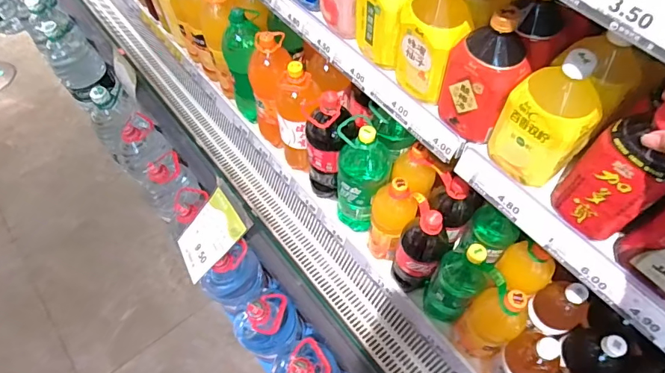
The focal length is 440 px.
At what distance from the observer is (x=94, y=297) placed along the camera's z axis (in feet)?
4.394

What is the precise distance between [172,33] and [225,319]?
83.8 cm

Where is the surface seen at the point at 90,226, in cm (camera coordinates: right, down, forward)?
(-79.2, 13.1, 145.7)

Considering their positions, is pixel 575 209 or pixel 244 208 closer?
pixel 575 209

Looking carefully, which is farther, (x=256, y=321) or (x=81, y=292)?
(x=81, y=292)

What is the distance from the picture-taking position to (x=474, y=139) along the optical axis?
0.647 meters

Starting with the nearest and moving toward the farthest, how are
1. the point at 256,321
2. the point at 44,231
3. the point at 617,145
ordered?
1. the point at 617,145
2. the point at 256,321
3. the point at 44,231

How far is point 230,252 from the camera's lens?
40.93 inches

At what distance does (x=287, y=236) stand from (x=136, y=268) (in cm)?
56.2

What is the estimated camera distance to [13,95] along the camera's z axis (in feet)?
5.473

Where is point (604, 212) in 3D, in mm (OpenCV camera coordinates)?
(319, 31, 521)

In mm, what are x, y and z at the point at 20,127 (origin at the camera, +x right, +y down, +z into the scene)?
(-1126, -214, 1605)

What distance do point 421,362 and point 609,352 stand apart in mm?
399

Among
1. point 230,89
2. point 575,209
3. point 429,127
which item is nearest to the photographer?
point 575,209

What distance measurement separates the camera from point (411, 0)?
0.613 m

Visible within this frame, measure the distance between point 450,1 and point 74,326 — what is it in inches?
52.42

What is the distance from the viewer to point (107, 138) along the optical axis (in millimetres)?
1414

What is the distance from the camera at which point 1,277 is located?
1.382 m

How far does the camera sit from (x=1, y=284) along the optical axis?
1366mm

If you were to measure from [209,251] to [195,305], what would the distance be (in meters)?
0.386

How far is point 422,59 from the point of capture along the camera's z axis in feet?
2.047

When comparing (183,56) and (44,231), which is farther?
(44,231)

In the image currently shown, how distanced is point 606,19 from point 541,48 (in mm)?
197
